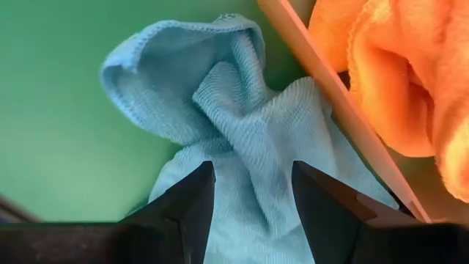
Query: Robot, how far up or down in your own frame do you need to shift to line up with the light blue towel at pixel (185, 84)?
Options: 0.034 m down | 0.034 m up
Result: 0.034 m up
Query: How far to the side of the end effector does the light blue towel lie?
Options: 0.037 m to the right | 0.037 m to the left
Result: 0.037 m to the left
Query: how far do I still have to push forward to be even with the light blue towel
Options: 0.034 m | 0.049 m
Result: 0.034 m
